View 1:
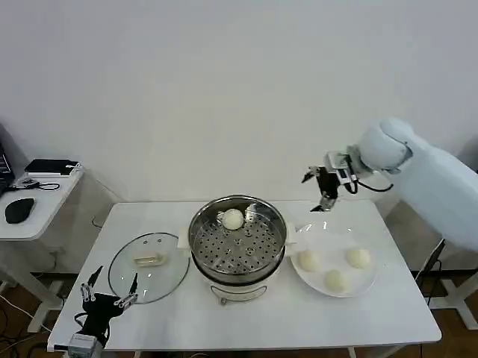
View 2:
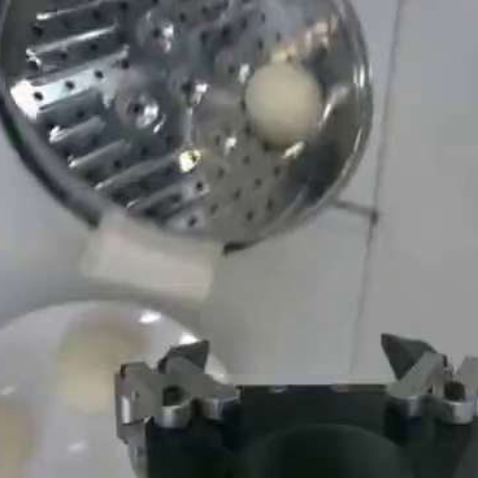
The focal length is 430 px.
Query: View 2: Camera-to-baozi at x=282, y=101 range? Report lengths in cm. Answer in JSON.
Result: {"estimate_cm": 37.1}
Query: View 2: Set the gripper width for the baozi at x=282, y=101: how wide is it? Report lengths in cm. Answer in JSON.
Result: {"estimate_cm": 6.9}
